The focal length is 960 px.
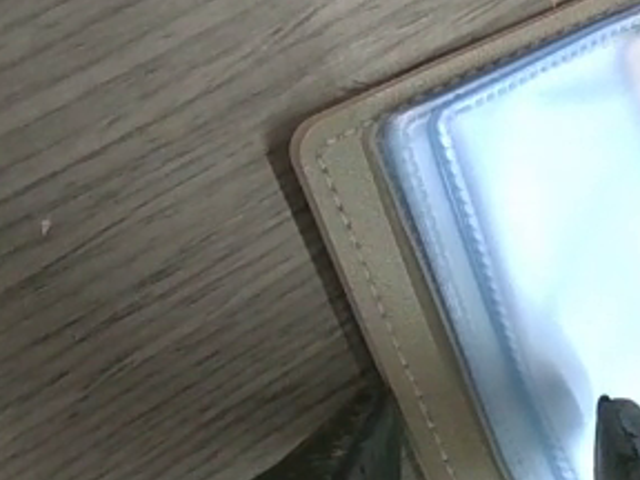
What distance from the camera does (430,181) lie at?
0.136 metres

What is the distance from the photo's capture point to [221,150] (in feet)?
0.444

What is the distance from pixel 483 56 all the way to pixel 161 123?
47mm

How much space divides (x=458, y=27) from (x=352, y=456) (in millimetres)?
66

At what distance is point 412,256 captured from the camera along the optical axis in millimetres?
141

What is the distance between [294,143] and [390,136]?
0.013 m

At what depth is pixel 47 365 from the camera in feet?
0.440

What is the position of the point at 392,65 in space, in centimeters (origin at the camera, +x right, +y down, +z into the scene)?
(1.1, -2.5, 14.0)

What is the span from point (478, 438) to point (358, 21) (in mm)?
67

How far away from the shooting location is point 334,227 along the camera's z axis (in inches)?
5.47

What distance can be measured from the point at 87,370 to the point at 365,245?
4.1 cm

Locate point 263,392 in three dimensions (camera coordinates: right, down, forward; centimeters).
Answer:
(-0.8, 2.2, 14.4)

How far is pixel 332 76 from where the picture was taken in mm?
138

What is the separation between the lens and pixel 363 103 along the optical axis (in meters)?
0.137

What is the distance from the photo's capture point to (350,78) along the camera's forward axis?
13.9 cm

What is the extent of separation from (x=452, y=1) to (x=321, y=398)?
0.204ft

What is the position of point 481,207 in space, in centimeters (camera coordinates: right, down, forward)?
(2.3, -0.5, 13.8)

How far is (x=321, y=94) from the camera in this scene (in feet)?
0.453
